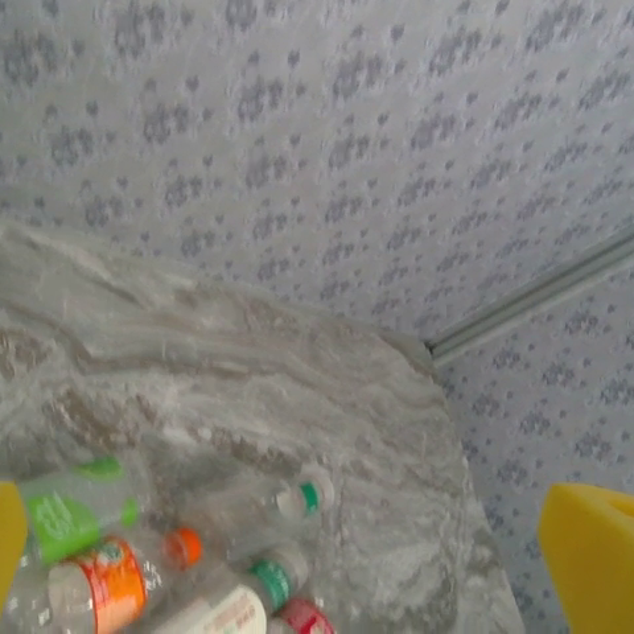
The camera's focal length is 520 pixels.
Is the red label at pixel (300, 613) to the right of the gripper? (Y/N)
Y
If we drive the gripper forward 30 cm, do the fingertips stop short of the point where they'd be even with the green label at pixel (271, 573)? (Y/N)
N
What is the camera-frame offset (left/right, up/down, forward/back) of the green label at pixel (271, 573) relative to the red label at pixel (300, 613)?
left: 2.5 cm / up: 3.1 cm / forward: 0.6 cm
